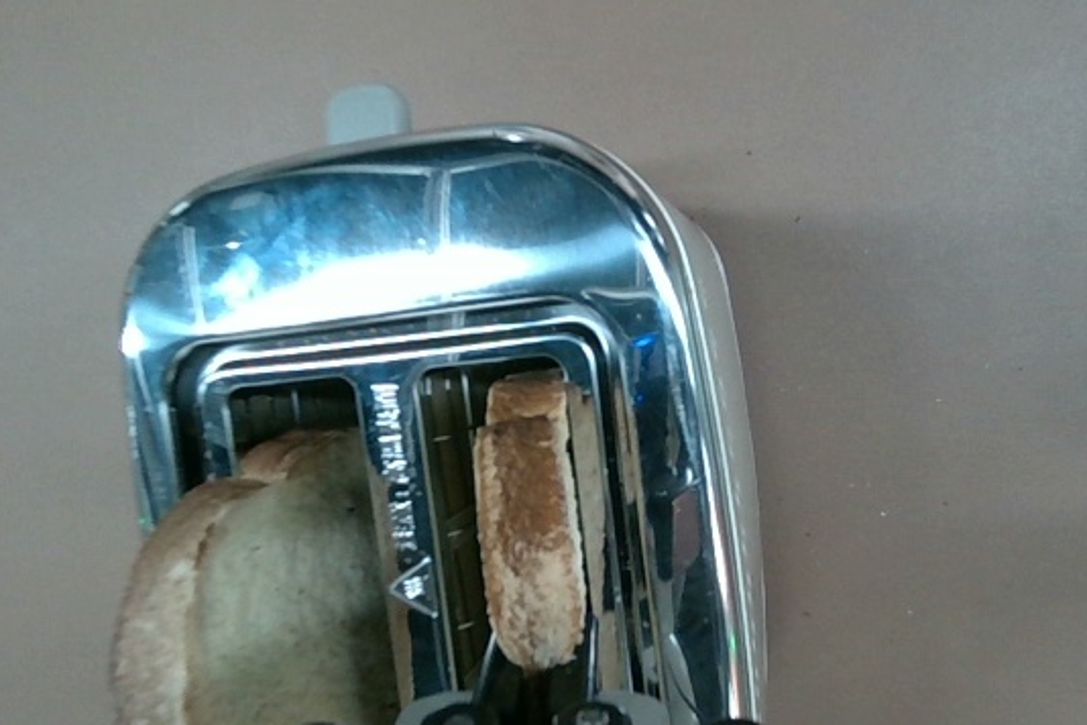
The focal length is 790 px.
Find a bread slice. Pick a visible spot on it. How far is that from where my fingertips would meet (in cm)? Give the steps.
Where the fingertips would meet: at (547, 661), depth ≈ 16.4 cm
Bread slice: at (253, 618), depth ≈ 17.1 cm
Forward = object depth − fingertip depth = 17.1 − 16.4 = 0.7 cm
Right of the fingertips ≈ -6.4 cm
Down from the fingertips ≈ -0.7 cm
Total distance = √(forward² + right² + down²) = √(0.7² + (-6.4)² + (-0.7)²) = 6.5 cm
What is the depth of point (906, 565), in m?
0.34
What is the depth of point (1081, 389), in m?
0.32
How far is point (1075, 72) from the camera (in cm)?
31.4
